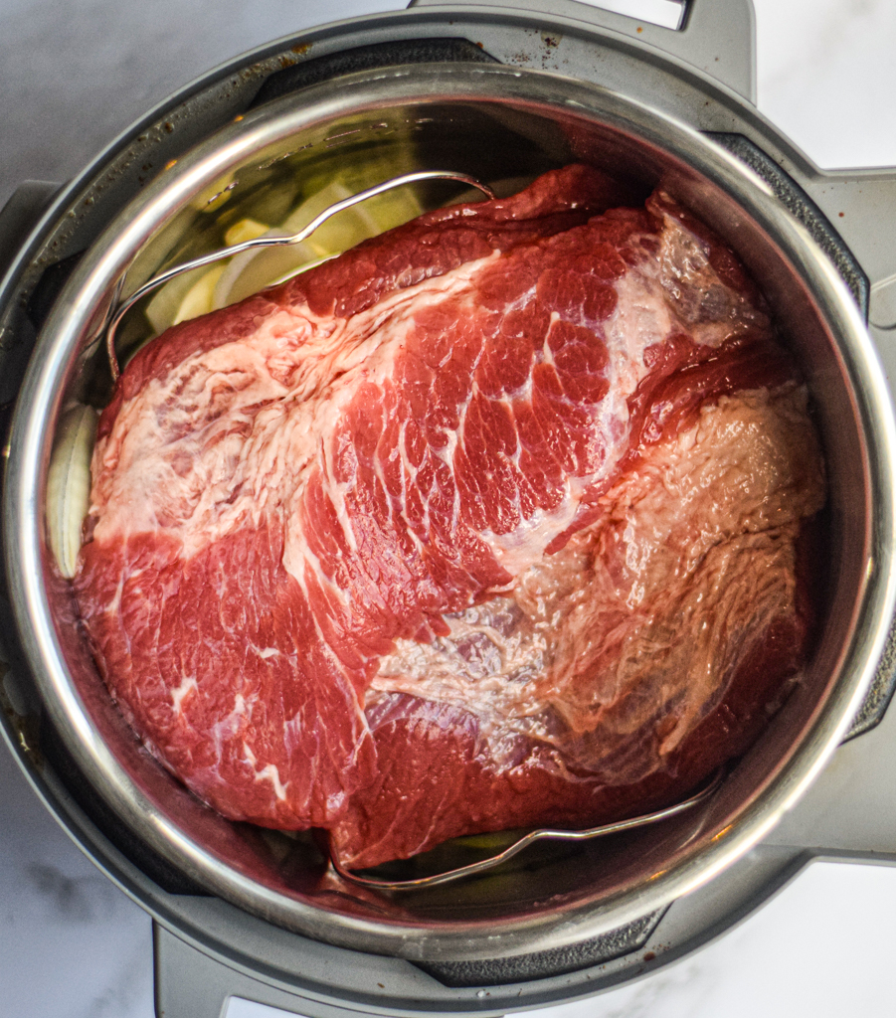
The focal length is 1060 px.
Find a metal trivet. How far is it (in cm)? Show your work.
Position in the image: (268, 244)
Edges: (100, 332), (464, 173)
Size in pixels = √((464 − 100)² + (332 − 173)²) = 397 px
Real size ≈ 11.0 cm
Depth = focal length × real size / size in pixels = 1060 × 11.0 / 397 = 29.4 cm
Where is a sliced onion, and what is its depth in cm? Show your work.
Position in the image: (70, 485)
Edges: (63, 576), (80, 405)
Size in pixels = √((80 − 63)² + (576 − 405)²) = 172 px
Real size ≈ 4.8 cm
Depth = focal length × real size / size in pixels = 1060 × 4.8 / 172 = 29.6 cm
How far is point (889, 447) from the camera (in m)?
0.260
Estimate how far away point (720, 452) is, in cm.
28.7
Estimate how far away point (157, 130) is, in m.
0.280
